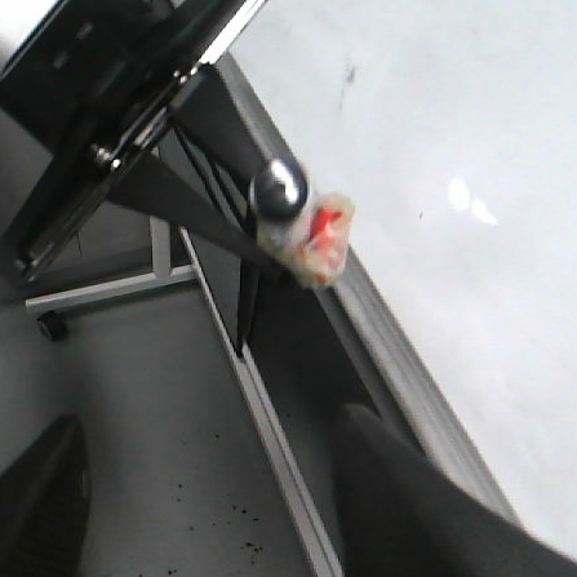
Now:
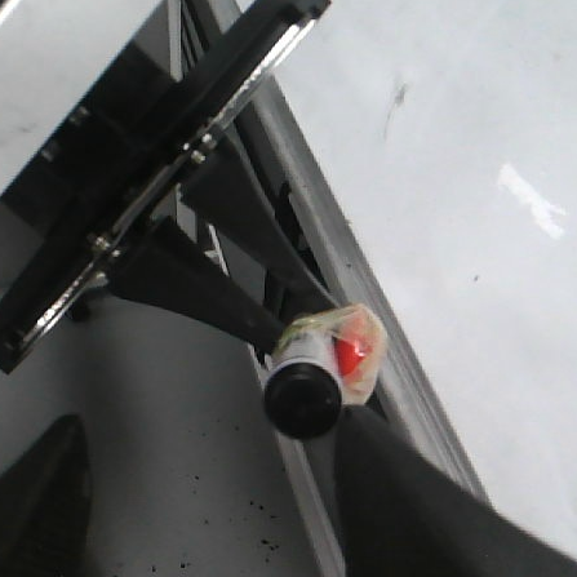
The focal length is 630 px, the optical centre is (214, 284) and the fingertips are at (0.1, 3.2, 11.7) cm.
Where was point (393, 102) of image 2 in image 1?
[345, 82]
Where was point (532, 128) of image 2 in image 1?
[458, 89]
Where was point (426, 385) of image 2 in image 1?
[385, 309]
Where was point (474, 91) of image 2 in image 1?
[411, 65]
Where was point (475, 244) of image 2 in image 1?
[418, 188]
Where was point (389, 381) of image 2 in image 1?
[354, 310]
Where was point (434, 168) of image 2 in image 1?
[382, 131]
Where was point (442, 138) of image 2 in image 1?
[387, 107]
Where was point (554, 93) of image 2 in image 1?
[474, 60]
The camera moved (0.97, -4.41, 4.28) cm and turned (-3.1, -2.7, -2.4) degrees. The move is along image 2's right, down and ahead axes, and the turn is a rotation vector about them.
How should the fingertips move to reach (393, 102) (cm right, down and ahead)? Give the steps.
Match in image 1: (345, 82)
Lens distortion: small
With the camera's turn undone = (345, 82) rotated by (3.1, 2.7, 2.4) degrees = (388, 48)
Parallax in y = 48 − 102 = -54 px
Pixels from centre = 48 − 284 = -236 px
Depth = (focal length × move down − pixels from centre × move ahead) / parallax = (630 × (-4.41) − (-236) × 4.28) / (-54) = (-2778.3 − (-1010.08)) / (-54) = -1768.22 / (-54) = 32.7 cm
Right of the camera = (x − centre x) × depth / focal length = (393 − 214) × 32.7 / 630 = 9.3 cm
Down from the camera = (y − centre y) × depth / focal length = (102 − 284) × 32.7 / 630 = -9.4 cm
Offset = (right, down, depth) − fingertips = (9.3, -9.4, 32.7) − (0.1, 3.2, 11.7) = (9.2, -12.6, 21.0) cm
Is that point where the fingertips would close? no
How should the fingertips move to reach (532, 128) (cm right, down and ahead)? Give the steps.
Match in image 1: (458, 89)
Lens distortion: small
With the camera's turn undone = (458, 89) rotated by (3.1, 2.7, 2.4) degrees = (507, 58)
Parallax in y = 58 − 128 = -70 px
Pixels from centre = 58 − 284 = -226 px
Depth = (focal length × move down − pixels from centre × move ahead) / parallax = (630 × (-4.41) − (-226) × 4.28) / (-70) = (-2778.3 − (-967.28)) / (-70) = -1811.02 / (-70) = 25.9 cm
Right of the camera ≈ 12.9 cm
Down from the camera ≈ -6.4 cm
Offset = (right, down, depth) − fingertips = (12.9, -6.4, 25.9) − (0.1, 3.2, 11.7) = (12.8, -9.6, 14.2) cm
Is that point where the fingertips would close? no
